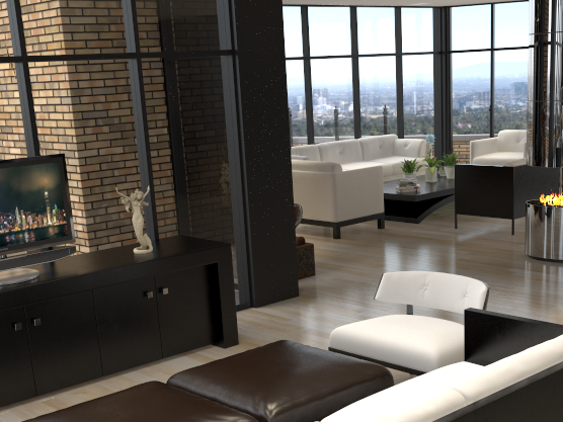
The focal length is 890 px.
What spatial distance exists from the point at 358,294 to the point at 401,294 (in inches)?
88.9

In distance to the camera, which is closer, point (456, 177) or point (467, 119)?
point (456, 177)

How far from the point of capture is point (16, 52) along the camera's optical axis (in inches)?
236

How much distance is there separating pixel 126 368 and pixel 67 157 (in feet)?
4.99

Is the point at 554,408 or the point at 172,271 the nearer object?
the point at 554,408

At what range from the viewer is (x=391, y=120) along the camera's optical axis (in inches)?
564

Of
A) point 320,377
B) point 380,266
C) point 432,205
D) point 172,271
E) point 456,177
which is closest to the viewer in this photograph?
point 320,377

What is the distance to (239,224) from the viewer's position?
7311 mm

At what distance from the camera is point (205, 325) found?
6.26m

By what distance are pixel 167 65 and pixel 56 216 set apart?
1.63 metres

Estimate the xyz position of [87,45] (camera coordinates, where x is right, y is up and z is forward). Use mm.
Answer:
(-1313, 1112, 6329)

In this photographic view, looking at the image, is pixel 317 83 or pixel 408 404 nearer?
pixel 408 404

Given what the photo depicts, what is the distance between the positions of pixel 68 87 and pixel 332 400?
3.23 metres

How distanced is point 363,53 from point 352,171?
4013 mm

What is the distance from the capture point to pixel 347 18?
13526 millimetres

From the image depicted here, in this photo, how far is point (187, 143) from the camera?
22.7 ft

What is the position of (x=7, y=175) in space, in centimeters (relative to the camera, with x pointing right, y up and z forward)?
(-163, 20, 548)

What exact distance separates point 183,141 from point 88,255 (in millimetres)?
1276

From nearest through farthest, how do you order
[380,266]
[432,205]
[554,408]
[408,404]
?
1. [408,404]
2. [554,408]
3. [380,266]
4. [432,205]

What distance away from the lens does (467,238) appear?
32.2ft

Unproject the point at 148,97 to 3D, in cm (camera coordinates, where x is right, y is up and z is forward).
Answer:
(-96, 81, 667)

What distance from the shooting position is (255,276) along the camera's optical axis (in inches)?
289

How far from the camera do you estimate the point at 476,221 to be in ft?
35.6
